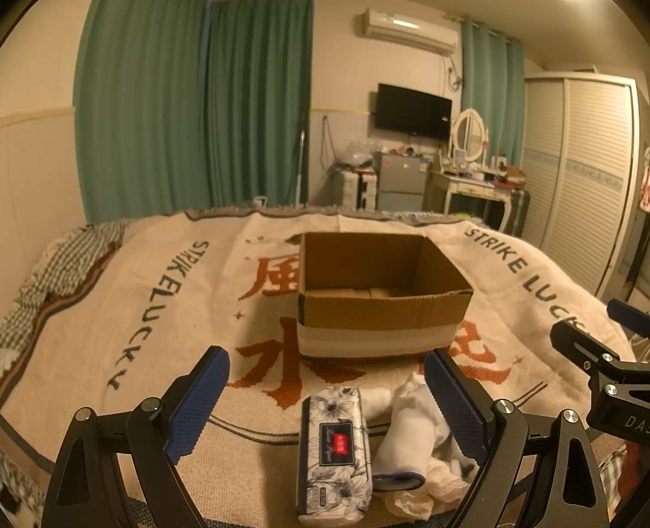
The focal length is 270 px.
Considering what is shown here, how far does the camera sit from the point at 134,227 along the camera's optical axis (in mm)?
603

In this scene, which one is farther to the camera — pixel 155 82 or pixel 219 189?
pixel 219 189

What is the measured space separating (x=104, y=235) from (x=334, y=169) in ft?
5.959

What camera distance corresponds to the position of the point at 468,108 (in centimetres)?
191.7

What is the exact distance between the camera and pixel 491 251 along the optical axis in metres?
0.511

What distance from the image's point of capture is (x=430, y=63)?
5.786 ft

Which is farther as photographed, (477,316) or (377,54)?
(377,54)

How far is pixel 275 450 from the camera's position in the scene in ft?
0.702

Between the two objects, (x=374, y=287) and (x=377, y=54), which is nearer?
(x=374, y=287)

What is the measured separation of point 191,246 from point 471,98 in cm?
263.8

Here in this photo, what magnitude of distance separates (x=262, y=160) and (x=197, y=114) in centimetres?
71.9

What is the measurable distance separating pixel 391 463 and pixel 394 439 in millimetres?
23

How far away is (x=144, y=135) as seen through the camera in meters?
1.077

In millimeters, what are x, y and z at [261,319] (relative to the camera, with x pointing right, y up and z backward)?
(-99, -85, -397)

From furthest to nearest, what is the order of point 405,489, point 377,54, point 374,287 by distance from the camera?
1. point 377,54
2. point 374,287
3. point 405,489

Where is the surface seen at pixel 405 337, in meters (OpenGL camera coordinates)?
(0.095, -0.087, -0.297)

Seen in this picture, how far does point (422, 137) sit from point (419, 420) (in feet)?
7.927

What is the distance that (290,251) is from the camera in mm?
572

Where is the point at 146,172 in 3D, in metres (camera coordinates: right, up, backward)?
(-0.977, 0.520, -1.159)

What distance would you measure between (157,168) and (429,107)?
2151 mm

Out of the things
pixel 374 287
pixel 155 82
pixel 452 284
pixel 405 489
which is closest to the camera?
pixel 405 489

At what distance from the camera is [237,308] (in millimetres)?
414

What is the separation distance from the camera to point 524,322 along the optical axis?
35.2 centimetres
